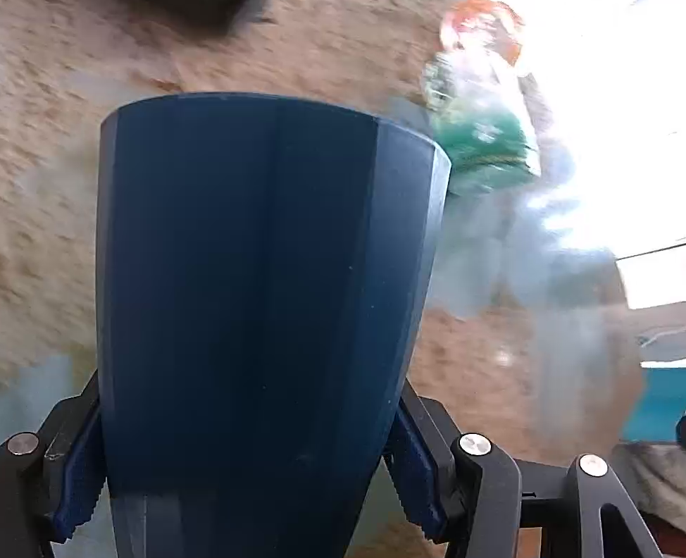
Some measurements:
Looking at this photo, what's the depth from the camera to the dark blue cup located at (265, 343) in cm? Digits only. 6.3
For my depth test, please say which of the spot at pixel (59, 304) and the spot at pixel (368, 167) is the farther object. spot at pixel (59, 304)
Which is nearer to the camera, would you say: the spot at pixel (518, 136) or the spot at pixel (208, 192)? spot at pixel (208, 192)
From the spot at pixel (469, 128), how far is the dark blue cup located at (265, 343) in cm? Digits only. 23.6
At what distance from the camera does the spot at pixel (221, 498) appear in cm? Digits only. 6.7
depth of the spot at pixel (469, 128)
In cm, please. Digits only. 25.4
